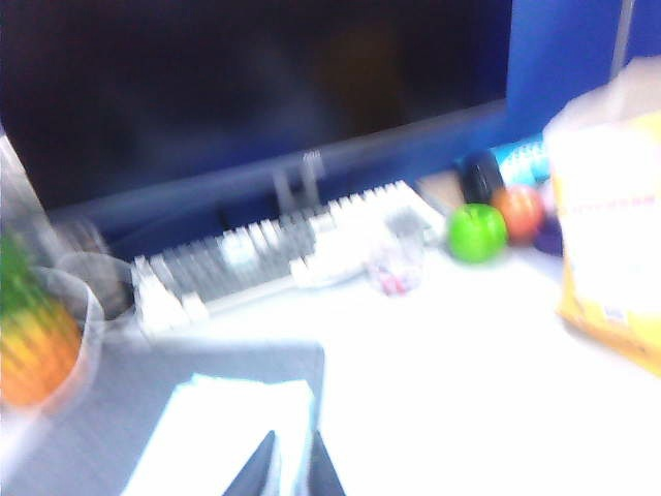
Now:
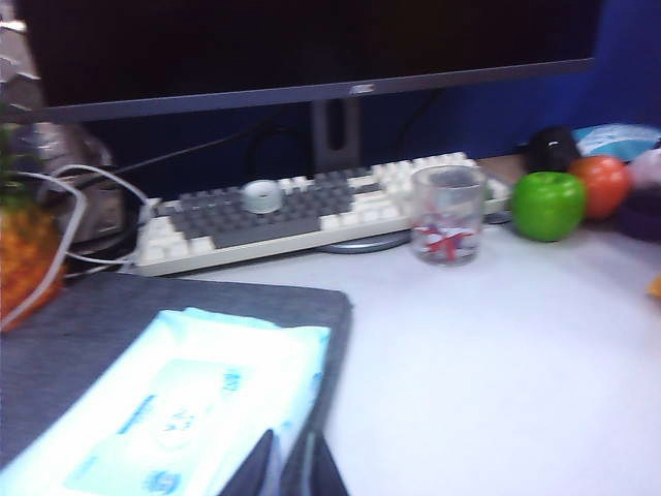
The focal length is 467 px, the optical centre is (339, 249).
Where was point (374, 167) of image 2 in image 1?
[330, 203]
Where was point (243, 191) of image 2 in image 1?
[219, 245]
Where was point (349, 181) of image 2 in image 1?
[310, 221]
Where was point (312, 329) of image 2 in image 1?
[297, 385]
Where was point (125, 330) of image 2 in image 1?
[144, 394]
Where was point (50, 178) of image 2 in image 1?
[55, 270]
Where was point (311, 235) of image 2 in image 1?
[283, 279]
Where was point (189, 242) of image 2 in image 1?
[180, 298]
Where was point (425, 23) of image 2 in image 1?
[360, 94]
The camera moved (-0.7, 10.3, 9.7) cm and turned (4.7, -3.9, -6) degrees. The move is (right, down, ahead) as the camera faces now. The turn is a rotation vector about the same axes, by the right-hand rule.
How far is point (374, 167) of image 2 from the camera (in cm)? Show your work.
Match in image 1: (330, 203)
Lens distortion: small
Corrected for the turn = (330, 203) rotated by (-4.7, 3.9, 6) degrees = (365, 242)
Disparity in y = 242 − 167 = 75 px
Pixels from centre = 242 − 249 = -7 px
Depth = (focal length × move down − pixels from centre × move ahead) / disparity = (467 × 10.3 − (-7) × 9.7) / 75 = (4810.1 − (-67.9)) / 75 = 4878 / 75 = 65.0 cm
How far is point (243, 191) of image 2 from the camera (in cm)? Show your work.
Match in image 1: (219, 245)
Lens distortion: small
Corrected for the turn = (219, 245) rotated by (-4.7, 3.9, 6) degrees = (251, 272)
Disparity in y = 272 − 191 = 81 px
Pixels from centre = 272 − 249 = 23 px
Depth = (focal length × move down − pixels from centre × move ahead) / disparity = (467 × 10.3 − 23 × 9.7) / 81 = (4810.1 − 223.1) / 81 = 4587 / 81 = 56.6 cm
